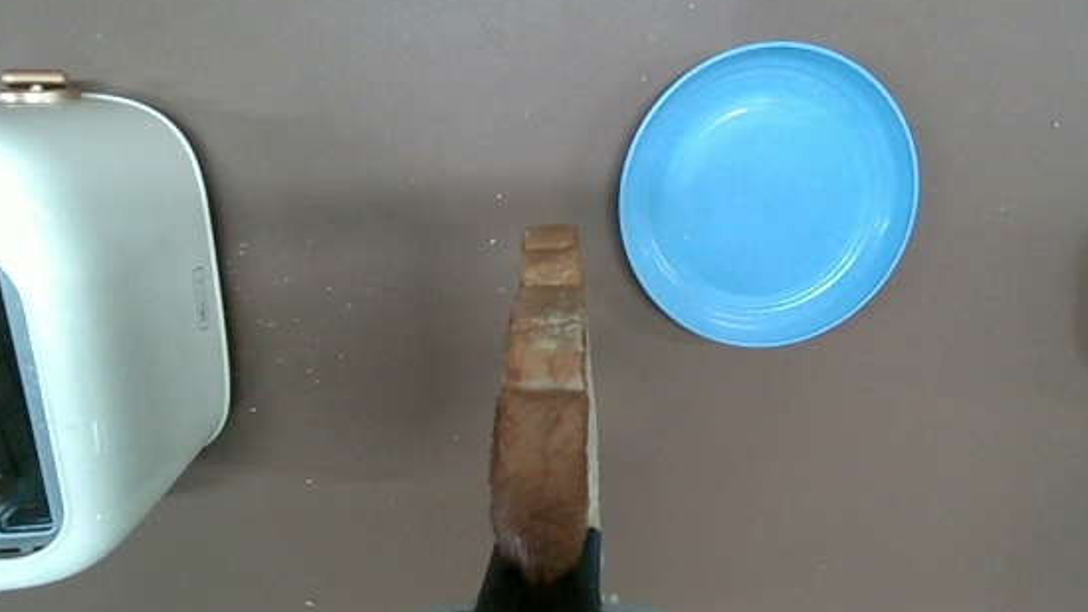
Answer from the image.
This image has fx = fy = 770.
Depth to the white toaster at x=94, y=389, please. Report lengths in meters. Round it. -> 0.35
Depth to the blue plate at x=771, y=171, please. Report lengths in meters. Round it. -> 0.51
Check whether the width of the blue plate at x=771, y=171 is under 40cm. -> yes
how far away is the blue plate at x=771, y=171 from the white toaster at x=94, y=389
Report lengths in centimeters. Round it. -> 40
